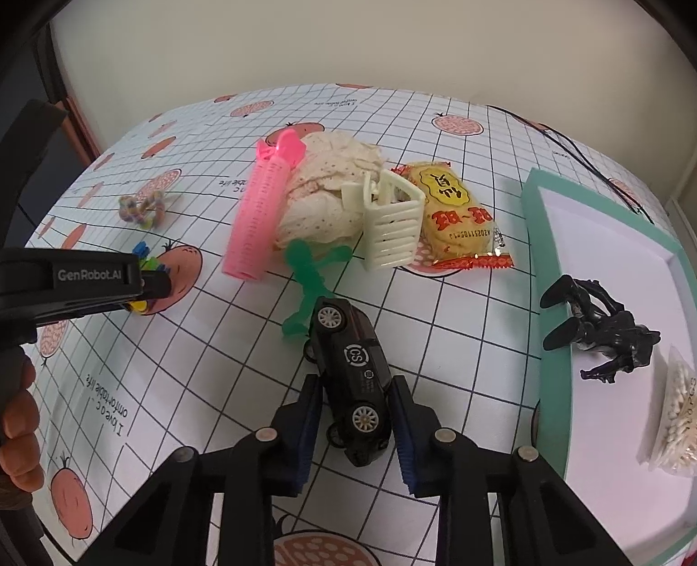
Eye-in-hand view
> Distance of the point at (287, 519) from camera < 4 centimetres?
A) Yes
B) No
B) No
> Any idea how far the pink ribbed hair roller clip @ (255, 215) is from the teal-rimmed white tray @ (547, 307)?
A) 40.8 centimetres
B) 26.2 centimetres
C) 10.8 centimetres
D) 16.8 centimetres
D) 16.8 centimetres
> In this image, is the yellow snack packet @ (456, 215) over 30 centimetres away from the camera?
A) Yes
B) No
B) No
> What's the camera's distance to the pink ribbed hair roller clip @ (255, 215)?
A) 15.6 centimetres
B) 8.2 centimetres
A) 15.6 centimetres
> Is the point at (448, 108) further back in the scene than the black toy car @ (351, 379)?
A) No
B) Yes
B) Yes
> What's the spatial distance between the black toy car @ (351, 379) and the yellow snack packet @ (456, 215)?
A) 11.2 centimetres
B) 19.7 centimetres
A) 11.2 centimetres
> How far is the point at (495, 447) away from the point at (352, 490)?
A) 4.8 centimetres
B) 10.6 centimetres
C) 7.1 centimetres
C) 7.1 centimetres
